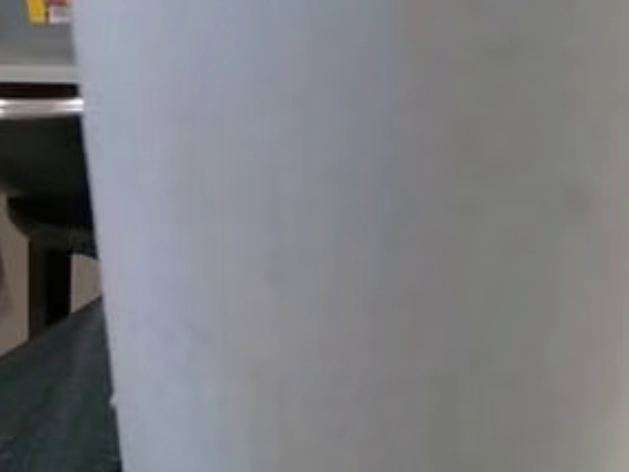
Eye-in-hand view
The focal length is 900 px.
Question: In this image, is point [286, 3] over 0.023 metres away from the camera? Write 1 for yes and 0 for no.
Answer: 1

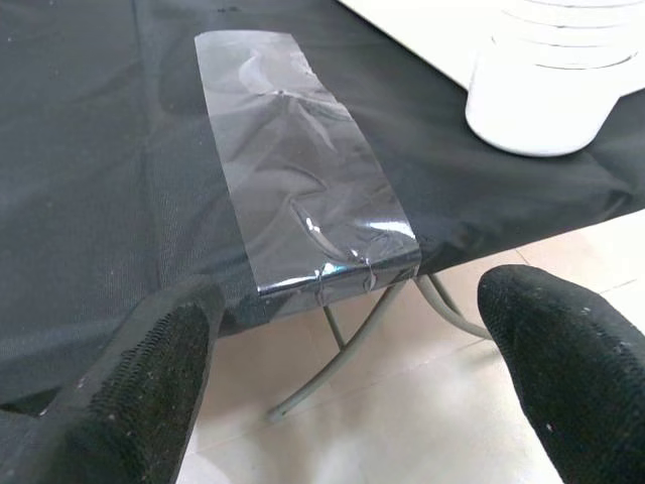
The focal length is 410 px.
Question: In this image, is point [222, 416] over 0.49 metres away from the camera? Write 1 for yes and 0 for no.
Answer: 1

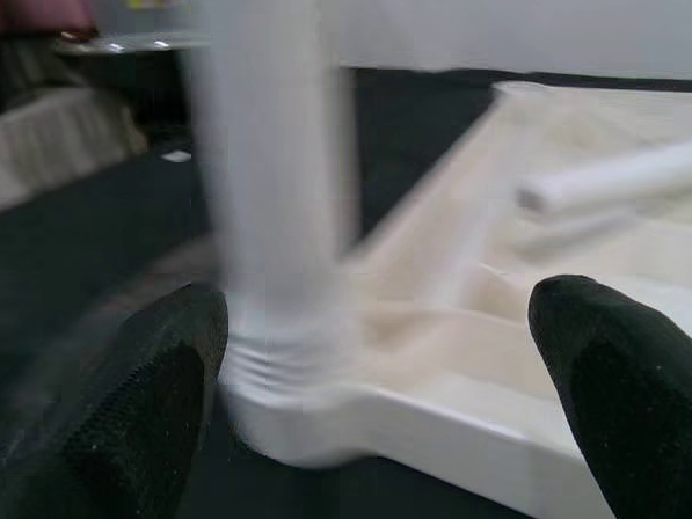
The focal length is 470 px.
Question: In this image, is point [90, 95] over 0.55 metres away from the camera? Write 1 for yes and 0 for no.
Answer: 1

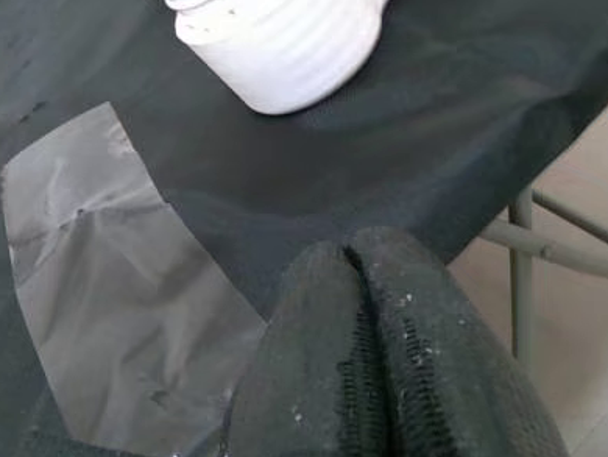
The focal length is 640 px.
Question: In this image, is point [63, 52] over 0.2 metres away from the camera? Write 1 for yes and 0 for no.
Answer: 1

